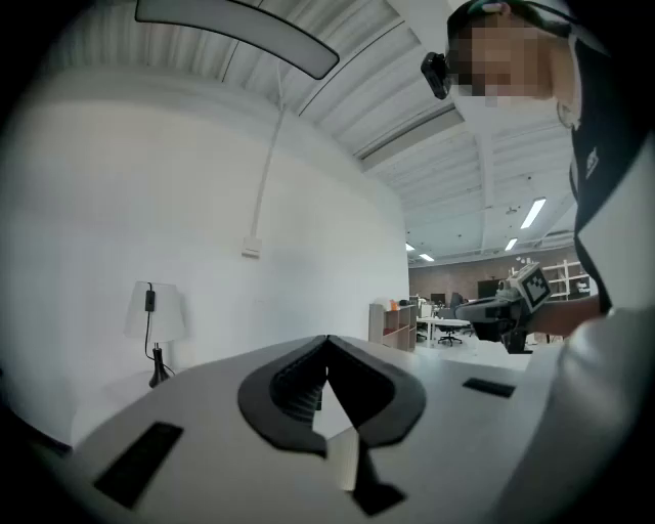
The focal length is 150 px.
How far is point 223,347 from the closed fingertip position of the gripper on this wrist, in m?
0.771

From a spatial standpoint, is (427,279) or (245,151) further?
(427,279)

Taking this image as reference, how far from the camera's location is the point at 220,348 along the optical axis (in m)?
0.582

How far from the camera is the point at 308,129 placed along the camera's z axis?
113.0 centimetres

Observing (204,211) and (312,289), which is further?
(312,289)

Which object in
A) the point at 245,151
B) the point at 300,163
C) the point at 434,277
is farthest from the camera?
the point at 434,277

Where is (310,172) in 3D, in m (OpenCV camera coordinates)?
(-0.114, -0.674, 1.078)

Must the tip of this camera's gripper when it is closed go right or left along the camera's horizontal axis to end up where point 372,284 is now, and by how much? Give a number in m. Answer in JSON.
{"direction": "right", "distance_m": 0.420}

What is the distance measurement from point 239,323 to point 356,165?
177.8cm

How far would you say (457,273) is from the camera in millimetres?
4151

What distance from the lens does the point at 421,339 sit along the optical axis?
3551 millimetres

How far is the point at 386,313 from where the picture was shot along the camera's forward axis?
1.350 metres

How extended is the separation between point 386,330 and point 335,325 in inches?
22.69

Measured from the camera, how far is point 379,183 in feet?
5.928

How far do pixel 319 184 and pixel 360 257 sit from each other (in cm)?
69.0

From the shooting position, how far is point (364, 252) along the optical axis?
1371mm

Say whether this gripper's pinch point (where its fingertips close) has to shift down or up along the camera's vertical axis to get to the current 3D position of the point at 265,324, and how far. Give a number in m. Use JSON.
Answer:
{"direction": "down", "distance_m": 0.282}

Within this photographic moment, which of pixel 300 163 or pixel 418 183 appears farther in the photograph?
pixel 418 183

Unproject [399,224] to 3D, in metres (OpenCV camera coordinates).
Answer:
(1.036, -0.509, 2.016)

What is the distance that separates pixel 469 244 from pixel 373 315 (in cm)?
480.0

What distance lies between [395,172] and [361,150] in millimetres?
575

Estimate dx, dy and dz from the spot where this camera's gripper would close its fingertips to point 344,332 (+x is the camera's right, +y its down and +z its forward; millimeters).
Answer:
(132, 481, 981)

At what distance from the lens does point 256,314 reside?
72.1 cm

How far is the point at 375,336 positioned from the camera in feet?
4.018

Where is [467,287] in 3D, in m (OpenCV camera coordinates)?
(4.530, 0.841, 3.896)

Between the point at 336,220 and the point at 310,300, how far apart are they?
0.636m

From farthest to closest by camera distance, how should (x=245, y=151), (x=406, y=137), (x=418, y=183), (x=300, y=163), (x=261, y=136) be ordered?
1. (x=418, y=183)
2. (x=406, y=137)
3. (x=300, y=163)
4. (x=261, y=136)
5. (x=245, y=151)
